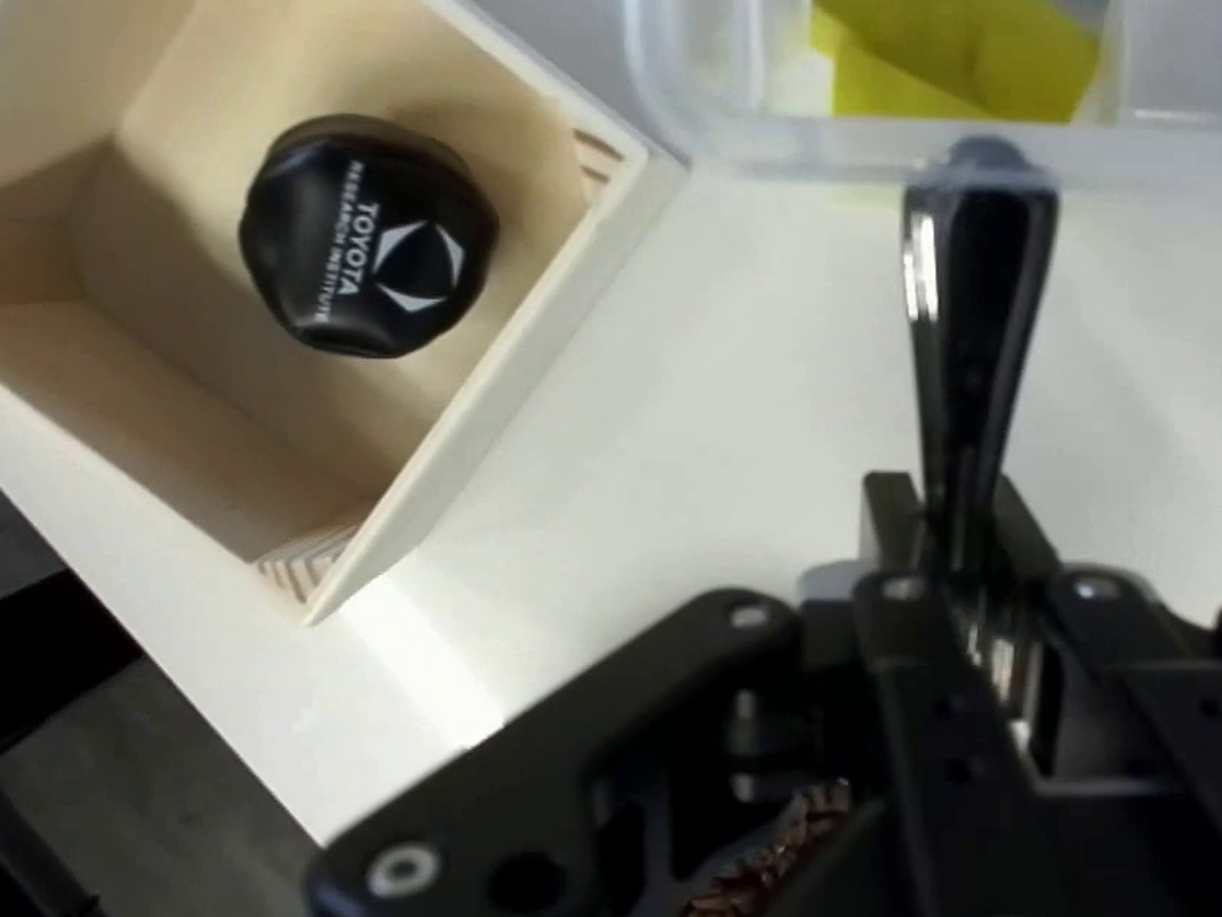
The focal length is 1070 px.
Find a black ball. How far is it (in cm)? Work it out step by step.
Position in the image: (367, 237)
Opposite edges: (333, 353), (397, 129)
Apparent span = √((397 − 333)² + (353 − 129)²) = 233 px
Actual span ≈ 5.2 cm
Depth = focal length × actual span ÷ apparent span = 1070 × 5.2 ÷ 233 = 23.9 cm
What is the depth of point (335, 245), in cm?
23.3
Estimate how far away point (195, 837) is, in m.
1.30
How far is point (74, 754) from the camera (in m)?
1.29
